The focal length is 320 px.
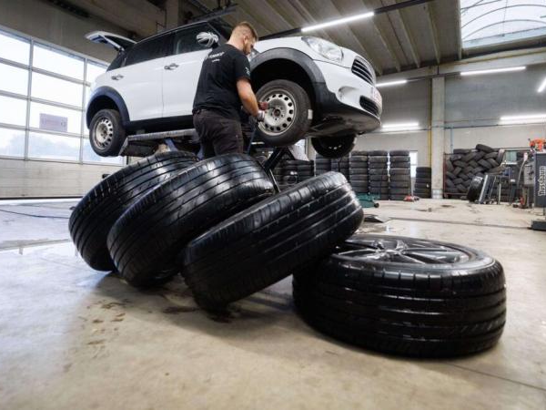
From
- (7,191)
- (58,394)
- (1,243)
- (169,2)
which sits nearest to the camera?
(58,394)

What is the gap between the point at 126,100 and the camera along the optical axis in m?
4.26

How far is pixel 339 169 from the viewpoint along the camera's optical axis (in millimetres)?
10485

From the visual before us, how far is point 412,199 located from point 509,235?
6447 mm

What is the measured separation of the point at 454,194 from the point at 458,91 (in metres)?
4.80

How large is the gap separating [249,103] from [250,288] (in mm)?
1340

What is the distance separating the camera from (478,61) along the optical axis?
13.7 m

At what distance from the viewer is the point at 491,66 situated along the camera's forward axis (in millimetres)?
13448

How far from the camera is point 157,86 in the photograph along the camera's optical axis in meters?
3.90

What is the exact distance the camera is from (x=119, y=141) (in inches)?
174

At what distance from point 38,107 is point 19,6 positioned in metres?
2.24

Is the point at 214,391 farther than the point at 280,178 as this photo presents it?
No

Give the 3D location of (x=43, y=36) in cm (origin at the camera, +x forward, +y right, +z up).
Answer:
(806, -566, 414)

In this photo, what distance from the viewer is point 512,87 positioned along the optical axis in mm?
13389

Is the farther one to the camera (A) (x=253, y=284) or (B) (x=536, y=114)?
(B) (x=536, y=114)

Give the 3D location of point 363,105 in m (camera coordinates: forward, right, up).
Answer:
(3.10, 0.87, 0.96)

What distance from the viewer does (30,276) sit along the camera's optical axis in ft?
5.81

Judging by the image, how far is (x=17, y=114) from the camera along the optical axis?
310 inches

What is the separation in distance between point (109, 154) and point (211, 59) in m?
3.06

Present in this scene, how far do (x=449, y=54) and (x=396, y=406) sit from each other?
16424mm

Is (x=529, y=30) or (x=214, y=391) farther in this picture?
(x=529, y=30)

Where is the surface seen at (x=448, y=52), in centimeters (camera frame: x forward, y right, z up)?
(1357, 740, 644)

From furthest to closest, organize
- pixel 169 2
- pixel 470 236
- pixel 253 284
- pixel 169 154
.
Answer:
1. pixel 169 2
2. pixel 470 236
3. pixel 169 154
4. pixel 253 284
